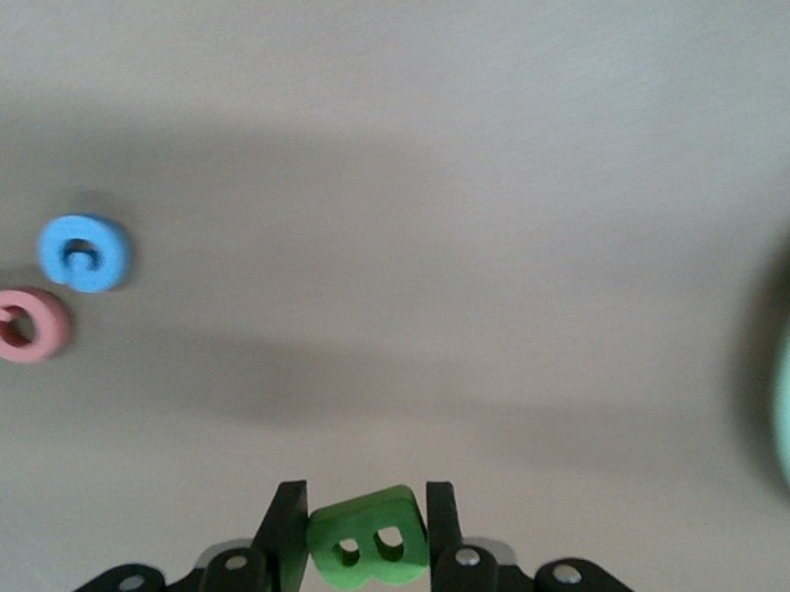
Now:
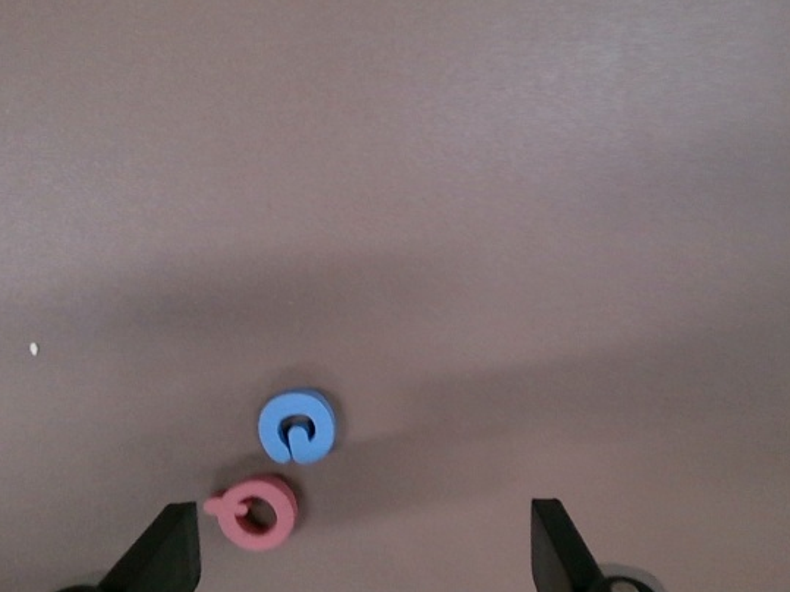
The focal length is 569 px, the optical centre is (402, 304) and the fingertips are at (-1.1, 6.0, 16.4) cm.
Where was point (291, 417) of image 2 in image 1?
[79, 242]
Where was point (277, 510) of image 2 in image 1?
[42, 328]
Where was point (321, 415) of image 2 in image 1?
[113, 250]
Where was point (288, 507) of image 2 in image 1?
[53, 329]
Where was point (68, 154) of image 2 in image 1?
out of view
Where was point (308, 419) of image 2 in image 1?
[96, 250]
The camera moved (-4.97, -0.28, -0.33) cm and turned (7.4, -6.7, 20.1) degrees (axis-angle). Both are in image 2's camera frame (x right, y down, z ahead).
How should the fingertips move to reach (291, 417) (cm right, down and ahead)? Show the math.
Match in image 1: (79, 242)
Lens distortion: small
With the camera's turn undone = (79, 242) rotated by (-7.4, 6.7, -20.1) degrees = (170, 413)
Shift in x = 170 - 291 = -121 px
Pixels from centre = 170 - 402 = -232 px
Depth = (focal length × move right - pixels from centre × move ahead) / shift = (569 × (-4.97) - (-232) × (-0.33)) / (-121) = (-2827.93 - 76.56) / (-121) = -2904.49 / (-121) = 24.0 cm
Right of the camera = (x - centre x) × depth / focal length = (291 - 402) × 24.0 / 569 = -4.7 cm
Down from the camera = (y - centre y) × depth / focal length = (417 - 304) × 24.0 / 569 = 4.8 cm
Offset = (right, down, depth) - fingertips = (-4.7, 4.8, 24.0) - (-1.1, 6.0, 16.4) = (-3.6, -1.2, 7.6) cm
Between the fingers? no
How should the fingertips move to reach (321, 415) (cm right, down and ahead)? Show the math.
Match in image 1: (113, 250)
Lens distortion: small
With the camera's turn undone = (113, 250) rotated by (-7.4, 6.7, -20.1) degrees = (201, 410)
Shift in x = 201 - 321 = -120 px
Pixels from centre = 201 - 402 = -201 px
Depth = (focal length × move right - pixels from centre × move ahead) / shift = (569 × (-4.97) - (-201) × (-0.33)) / (-120) = (-2827.93 - 66.33) / (-120) = -2894.26 / (-120) = 24.1 cm
Right of the camera = (x - centre x) × depth / focal length = (321 - 402) × 24.1 / 569 = -3.4 cm
Down from the camera = (y - centre y) × depth / focal length = (415 - 304) × 24.1 / 569 = 4.7 cm
Offset = (right, down, depth) - fingertips = (-3.4, 4.7, 24.1) - (-1.1, 6.0, 16.4) = (-2.3, -1.3, 7.7) cm
Between the fingers? no
